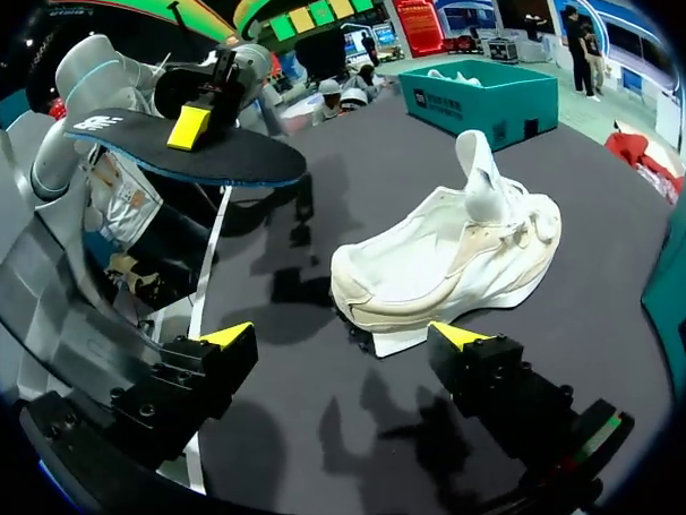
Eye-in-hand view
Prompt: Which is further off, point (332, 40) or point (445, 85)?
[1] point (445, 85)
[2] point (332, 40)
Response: 2

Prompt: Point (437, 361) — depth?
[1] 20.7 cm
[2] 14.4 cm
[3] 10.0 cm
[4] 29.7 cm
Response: 3

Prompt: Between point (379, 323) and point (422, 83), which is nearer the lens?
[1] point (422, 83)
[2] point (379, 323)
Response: 2

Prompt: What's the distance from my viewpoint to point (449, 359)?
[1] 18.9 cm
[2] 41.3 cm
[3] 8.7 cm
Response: 3

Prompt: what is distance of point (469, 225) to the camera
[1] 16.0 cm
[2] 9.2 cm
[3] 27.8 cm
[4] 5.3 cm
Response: 1

